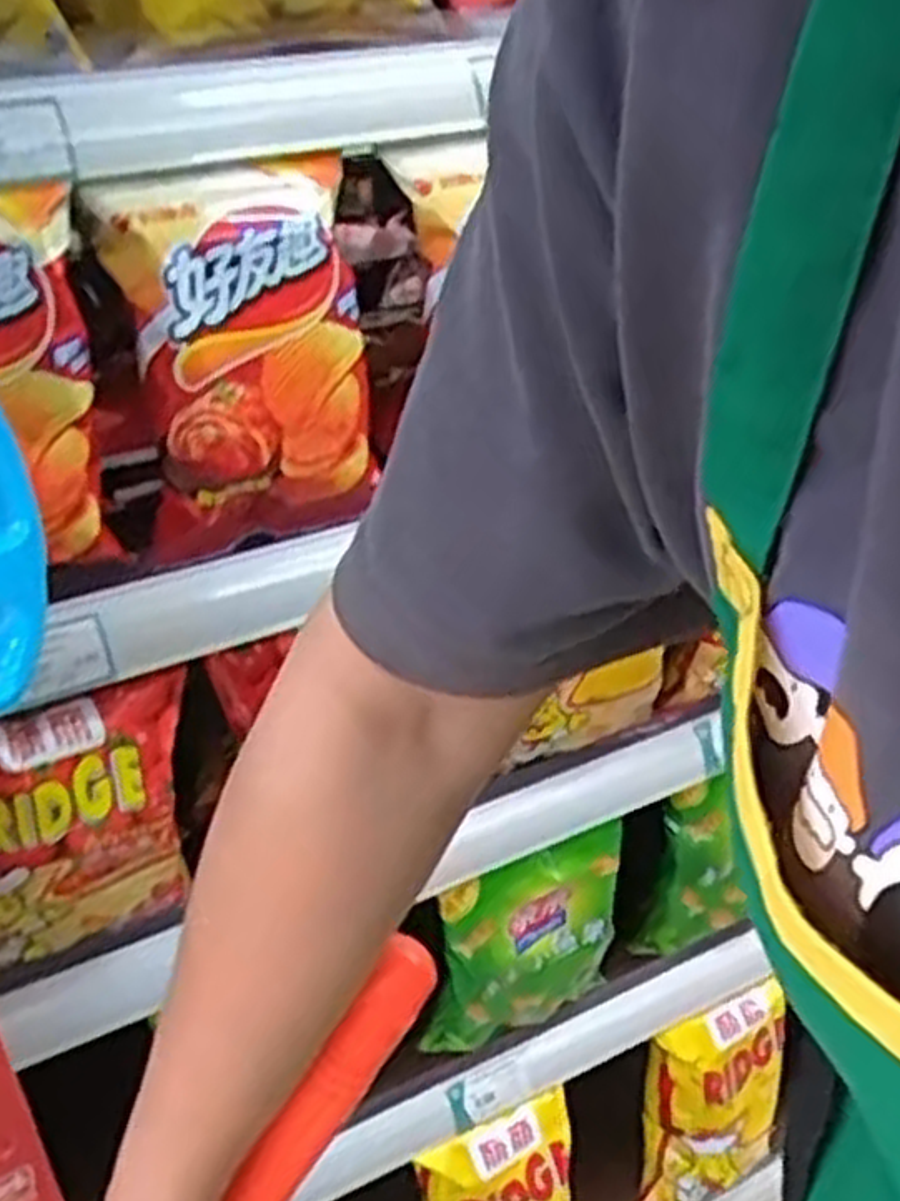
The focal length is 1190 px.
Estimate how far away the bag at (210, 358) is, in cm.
57.3
